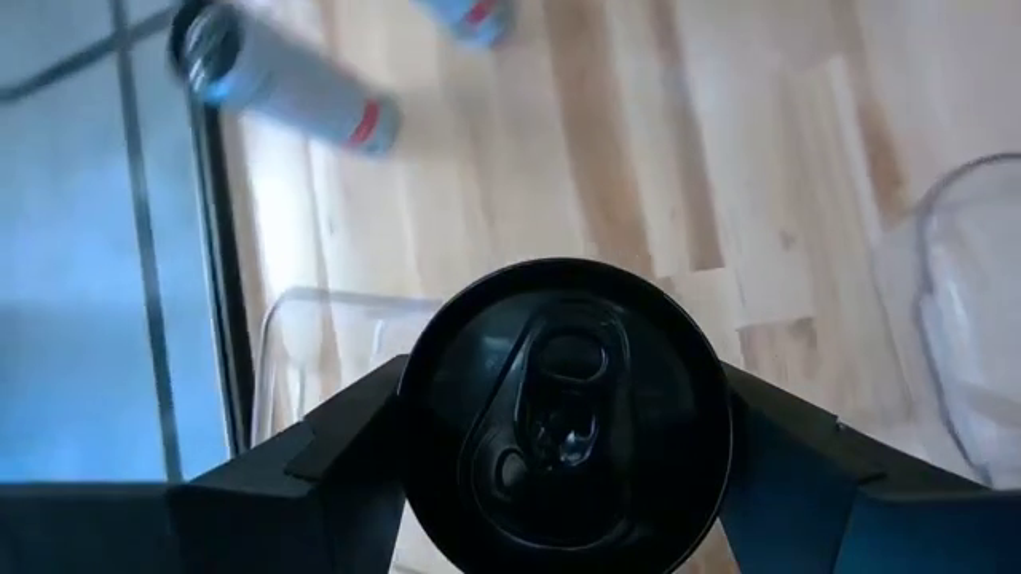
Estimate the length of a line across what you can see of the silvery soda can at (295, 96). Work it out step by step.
Physical size ~ 15.8 cm
Opposite edges: (173, 27), (388, 149)
Size in the image = sqrt((388 - 173)**2 + (149 - 27)**2) = 247 px
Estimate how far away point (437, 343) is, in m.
0.09
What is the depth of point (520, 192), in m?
0.38
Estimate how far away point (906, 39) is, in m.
0.30
